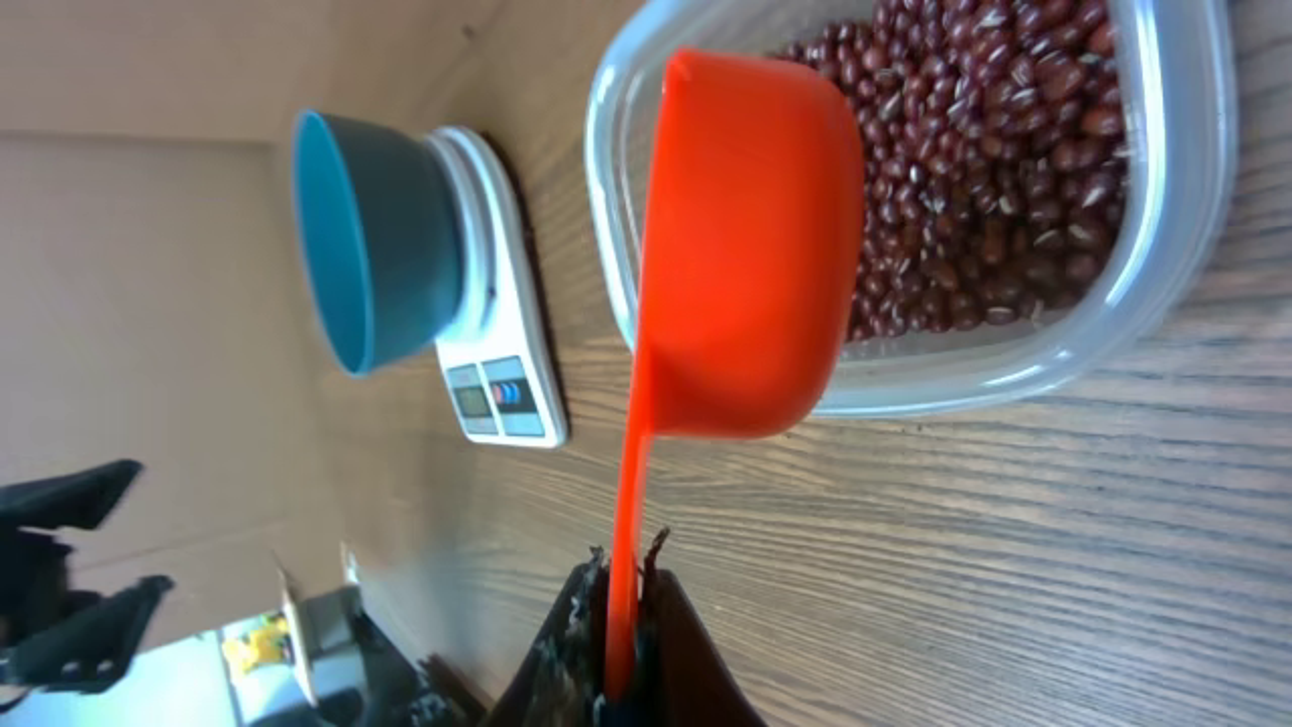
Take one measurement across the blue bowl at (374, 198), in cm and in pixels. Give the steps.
Physical size ≈ 13.6 cm
Edge pixels: (358, 122), (403, 356)
Size in pixels = sqrt((403 - 358)^2 + (356 - 122)^2) = 238 px
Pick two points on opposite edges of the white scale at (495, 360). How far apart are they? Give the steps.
Physical size ≈ 21.4 cm
Edge pixels: (443, 127), (514, 444)
Size in pixels = sqrt((514 - 443)^2 + (444 - 127)^2) = 325 px
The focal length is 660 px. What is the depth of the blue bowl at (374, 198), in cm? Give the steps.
Depth = focal length * physical size / size in pixels = 660 * 13.6 / 238 = 37.7 cm
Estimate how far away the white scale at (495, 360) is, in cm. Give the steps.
Depth = focal length * physical size / size in pixels = 660 * 21.4 / 325 = 43.5 cm
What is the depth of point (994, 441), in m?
0.20
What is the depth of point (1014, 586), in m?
0.20
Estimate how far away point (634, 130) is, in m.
0.21
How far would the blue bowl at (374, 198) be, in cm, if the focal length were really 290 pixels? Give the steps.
Depth = focal length * physical size / size in pixels = 290 * 13.6 / 238 = 16.6 cm
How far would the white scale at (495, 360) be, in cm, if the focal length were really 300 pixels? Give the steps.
Depth = focal length * physical size / size in pixels = 300 * 21.4 / 325 = 19.8 cm
